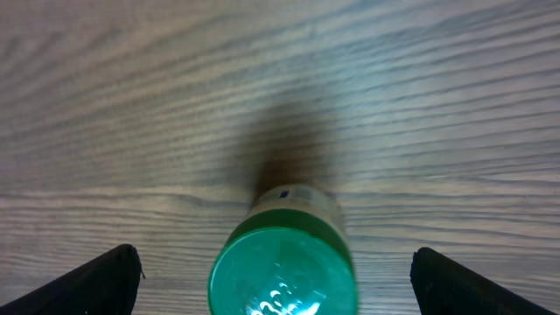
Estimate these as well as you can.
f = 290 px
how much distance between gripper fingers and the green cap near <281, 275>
It measures 0.021 metres.

